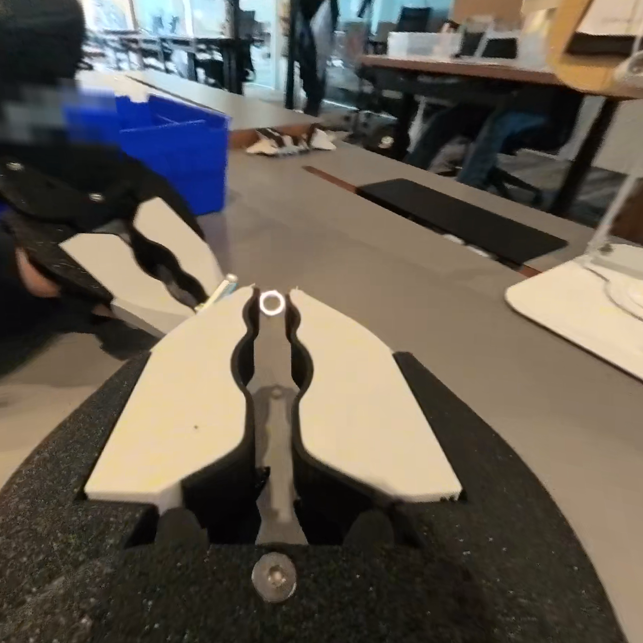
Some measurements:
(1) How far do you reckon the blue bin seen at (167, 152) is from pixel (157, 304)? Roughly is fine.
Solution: approx 25cm
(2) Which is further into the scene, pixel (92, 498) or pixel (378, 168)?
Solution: That's pixel (378, 168).
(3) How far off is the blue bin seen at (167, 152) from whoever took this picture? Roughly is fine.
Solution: Approximately 36cm.
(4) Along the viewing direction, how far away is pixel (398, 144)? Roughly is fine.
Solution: Approximately 244cm.
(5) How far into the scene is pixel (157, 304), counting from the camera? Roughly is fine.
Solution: Close to 18cm.
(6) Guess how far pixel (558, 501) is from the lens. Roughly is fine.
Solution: Approximately 20cm.
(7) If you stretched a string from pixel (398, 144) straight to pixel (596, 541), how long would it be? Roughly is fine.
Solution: Straight line: 259cm.
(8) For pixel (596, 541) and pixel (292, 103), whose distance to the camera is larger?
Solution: Pixel (292, 103) is further.
